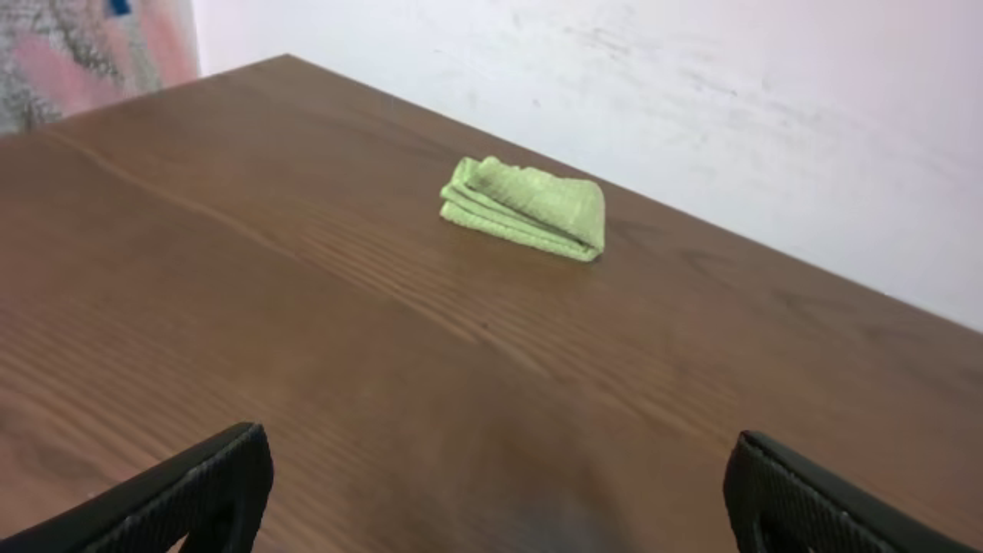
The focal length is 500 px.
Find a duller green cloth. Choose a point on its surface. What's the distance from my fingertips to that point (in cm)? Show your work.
Where the fingertips would meet: pixel (489, 453), depth ≈ 9.5 cm
Duller green cloth: pixel (533, 208), depth ≈ 48.9 cm
Forward = object depth - fingertip depth = 48.9 - 9.5 = 39.4 cm
Right of the fingertips ≈ 3.9 cm
Down from the fingertips ≈ -10.1 cm
Total distance = √(forward² + right² + down²) = √(39.4² + 3.9² + (-10.1)²) = 40.9 cm
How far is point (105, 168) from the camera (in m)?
0.437
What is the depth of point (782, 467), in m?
0.079
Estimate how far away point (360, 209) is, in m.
0.477
